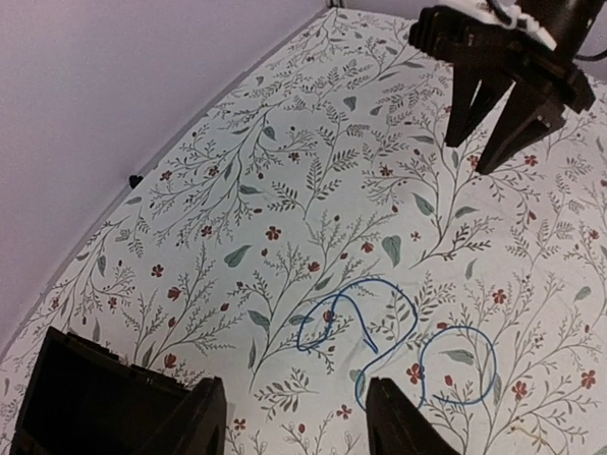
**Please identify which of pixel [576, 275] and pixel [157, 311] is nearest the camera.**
pixel [576, 275]

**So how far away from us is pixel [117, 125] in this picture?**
42.4 cm

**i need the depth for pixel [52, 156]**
36.0 cm

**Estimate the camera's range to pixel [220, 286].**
34.7 cm

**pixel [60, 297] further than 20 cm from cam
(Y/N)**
Y

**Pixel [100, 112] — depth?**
39.4 cm

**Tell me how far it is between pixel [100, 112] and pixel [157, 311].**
27.5 cm

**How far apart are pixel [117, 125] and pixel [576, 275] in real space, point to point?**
58.5 cm

